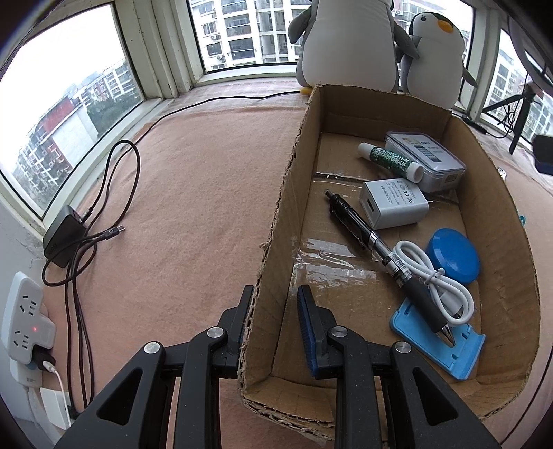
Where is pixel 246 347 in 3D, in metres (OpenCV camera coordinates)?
(-0.010, 0.038, 0.065)

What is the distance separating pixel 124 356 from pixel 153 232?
11.5 cm

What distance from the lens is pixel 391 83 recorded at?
248 mm

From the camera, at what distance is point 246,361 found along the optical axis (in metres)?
0.063

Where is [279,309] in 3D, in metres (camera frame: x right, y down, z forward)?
(0.001, 0.040, 0.110)

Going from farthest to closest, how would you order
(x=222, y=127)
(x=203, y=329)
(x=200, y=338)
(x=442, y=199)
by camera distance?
(x=222, y=127) > (x=442, y=199) > (x=203, y=329) > (x=200, y=338)

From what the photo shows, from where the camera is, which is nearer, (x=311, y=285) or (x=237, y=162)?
(x=311, y=285)

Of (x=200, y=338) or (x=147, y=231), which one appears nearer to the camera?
(x=200, y=338)

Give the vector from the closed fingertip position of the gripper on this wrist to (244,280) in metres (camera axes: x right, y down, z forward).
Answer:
(-0.022, -0.004, 0.013)

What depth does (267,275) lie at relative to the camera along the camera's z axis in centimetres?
8.4

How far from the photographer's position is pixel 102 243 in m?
0.174

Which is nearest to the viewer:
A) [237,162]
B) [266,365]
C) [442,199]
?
[266,365]

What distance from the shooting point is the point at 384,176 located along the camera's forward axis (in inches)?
6.95

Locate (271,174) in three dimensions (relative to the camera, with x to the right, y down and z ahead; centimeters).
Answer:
(-0.6, -5.8, 19.6)

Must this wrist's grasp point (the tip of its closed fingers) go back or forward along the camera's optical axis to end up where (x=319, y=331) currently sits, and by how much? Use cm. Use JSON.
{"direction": "back", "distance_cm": 5.0}

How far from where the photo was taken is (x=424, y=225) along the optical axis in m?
0.149

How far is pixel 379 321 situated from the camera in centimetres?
11.5

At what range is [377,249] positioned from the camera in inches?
5.07

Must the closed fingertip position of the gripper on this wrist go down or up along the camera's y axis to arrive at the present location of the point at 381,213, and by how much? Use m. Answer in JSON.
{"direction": "up", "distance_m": 0.050}

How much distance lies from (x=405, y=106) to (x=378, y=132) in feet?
0.156

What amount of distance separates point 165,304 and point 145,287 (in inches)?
1.04

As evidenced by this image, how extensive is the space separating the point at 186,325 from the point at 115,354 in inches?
3.07

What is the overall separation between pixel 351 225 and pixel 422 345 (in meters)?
0.096

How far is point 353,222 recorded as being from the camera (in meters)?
0.143

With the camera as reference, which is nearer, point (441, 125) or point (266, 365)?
point (266, 365)

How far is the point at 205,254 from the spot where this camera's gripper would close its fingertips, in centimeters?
6.4

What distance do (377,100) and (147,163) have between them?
0.962 ft
